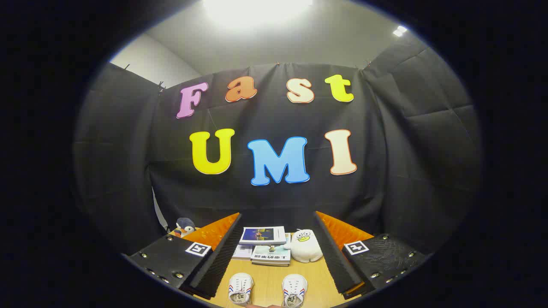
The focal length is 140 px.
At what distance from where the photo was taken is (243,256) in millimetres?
470

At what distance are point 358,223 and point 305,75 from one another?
120.3 cm

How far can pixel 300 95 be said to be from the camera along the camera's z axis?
2.654 feet

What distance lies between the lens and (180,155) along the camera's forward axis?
2.748 feet

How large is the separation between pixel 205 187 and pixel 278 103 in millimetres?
790

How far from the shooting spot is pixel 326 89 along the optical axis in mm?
802

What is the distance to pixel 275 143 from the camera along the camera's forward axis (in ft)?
2.644

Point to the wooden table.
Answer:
(267, 282)

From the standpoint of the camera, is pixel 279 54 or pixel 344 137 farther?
pixel 279 54

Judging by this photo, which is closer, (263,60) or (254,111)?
(254,111)

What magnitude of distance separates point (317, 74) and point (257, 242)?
122.8 cm

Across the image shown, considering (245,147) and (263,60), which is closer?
(245,147)

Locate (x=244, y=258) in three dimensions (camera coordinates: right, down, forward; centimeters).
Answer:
(-15.8, 51.3, 46.6)

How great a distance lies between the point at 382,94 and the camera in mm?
670

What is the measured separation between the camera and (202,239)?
0.262 ft

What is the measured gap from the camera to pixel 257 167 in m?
0.808

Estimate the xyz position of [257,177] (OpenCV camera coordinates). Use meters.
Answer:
(-0.127, 0.122, 0.809)

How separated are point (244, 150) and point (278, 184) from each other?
308 millimetres
